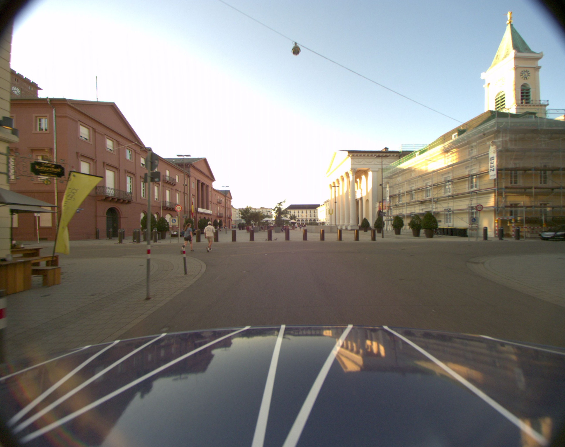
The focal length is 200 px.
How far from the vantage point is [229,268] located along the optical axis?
782 cm

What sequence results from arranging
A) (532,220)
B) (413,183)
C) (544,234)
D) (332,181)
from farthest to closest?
(332,181)
(413,183)
(532,220)
(544,234)

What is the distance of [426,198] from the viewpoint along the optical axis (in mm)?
31804

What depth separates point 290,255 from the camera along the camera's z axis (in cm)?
1066

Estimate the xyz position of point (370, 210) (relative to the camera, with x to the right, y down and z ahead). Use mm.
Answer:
(21828, -3705, 49833)

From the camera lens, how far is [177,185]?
43.6 metres

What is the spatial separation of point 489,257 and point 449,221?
65.9ft

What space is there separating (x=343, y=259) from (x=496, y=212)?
950 inches

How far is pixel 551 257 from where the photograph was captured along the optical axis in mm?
9834

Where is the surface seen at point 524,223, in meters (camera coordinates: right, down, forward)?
(26.62, -0.23, 21.95)

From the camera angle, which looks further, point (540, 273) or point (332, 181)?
point (332, 181)

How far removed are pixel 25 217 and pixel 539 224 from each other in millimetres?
40567

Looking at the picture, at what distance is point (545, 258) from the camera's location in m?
9.73

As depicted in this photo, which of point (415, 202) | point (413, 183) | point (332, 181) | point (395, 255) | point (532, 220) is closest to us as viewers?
point (395, 255)

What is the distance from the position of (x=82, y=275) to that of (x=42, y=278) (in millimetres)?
2018

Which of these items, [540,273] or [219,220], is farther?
[219,220]

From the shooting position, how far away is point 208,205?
6224 centimetres

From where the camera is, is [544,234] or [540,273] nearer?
[540,273]

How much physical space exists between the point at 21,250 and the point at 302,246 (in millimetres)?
12730

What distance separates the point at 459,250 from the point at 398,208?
29.5 m

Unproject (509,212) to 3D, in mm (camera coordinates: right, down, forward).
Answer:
(25040, -1442, 21944)

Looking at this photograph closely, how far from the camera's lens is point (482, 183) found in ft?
75.6

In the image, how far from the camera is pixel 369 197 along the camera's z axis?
5019 cm
